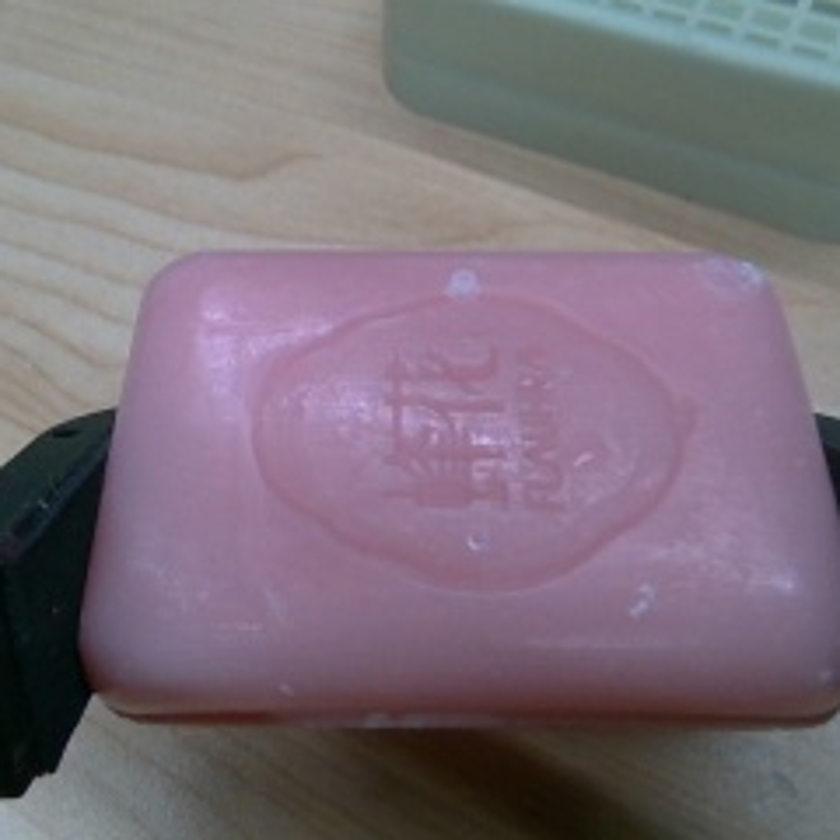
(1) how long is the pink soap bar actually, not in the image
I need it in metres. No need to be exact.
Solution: ~0.07 metres
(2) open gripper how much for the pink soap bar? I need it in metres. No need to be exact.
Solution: ~0.05 metres
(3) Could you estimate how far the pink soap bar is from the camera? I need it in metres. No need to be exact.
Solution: ~0.07 metres
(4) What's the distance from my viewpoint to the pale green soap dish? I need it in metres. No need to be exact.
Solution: ~0.14 metres
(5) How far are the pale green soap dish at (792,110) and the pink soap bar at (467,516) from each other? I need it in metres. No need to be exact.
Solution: ~0.11 metres
